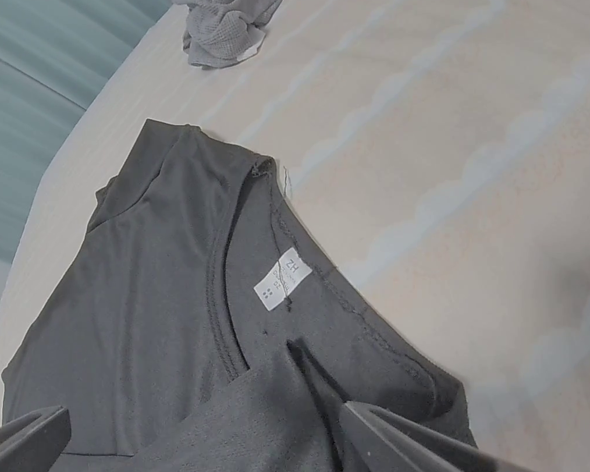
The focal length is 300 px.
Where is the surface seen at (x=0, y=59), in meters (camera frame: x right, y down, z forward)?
(-1.338, -0.942, 0.889)

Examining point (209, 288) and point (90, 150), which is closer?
point (209, 288)

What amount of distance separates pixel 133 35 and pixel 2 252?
205.9cm

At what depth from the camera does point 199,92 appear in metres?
0.33

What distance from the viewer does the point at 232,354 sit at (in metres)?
0.15

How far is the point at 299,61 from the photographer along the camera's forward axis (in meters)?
0.24

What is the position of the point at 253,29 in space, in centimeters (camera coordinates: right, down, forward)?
(-3.2, -22.5, 29.7)

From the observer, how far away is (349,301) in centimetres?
13.9

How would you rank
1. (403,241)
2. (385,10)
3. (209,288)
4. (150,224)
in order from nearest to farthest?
(403,241) → (209,288) → (385,10) → (150,224)

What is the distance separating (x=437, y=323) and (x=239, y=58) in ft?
1.01

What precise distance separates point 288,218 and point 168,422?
14.5 cm

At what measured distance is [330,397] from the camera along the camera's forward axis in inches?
4.77

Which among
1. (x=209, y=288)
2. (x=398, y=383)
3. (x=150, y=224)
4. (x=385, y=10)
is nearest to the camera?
(x=398, y=383)

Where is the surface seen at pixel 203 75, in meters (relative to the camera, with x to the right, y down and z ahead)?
(-0.105, -0.206, 0.350)

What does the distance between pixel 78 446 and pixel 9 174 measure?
2.02 m

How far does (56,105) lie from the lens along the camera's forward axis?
1.19m

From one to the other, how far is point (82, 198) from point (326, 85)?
1.548 feet

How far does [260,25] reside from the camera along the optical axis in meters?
0.32

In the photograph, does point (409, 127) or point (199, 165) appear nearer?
point (409, 127)

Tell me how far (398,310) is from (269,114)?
0.18 m

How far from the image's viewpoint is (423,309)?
12.4 cm

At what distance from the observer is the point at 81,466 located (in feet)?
0.55

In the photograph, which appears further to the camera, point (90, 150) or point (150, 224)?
point (90, 150)
